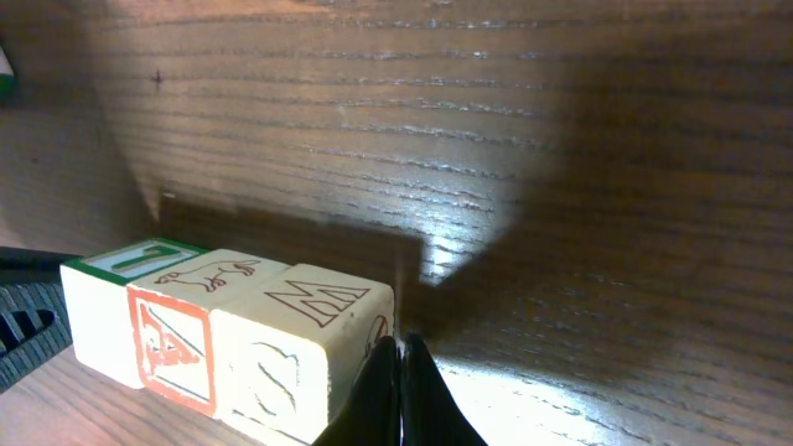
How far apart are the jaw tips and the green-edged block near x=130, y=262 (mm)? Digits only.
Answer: 80
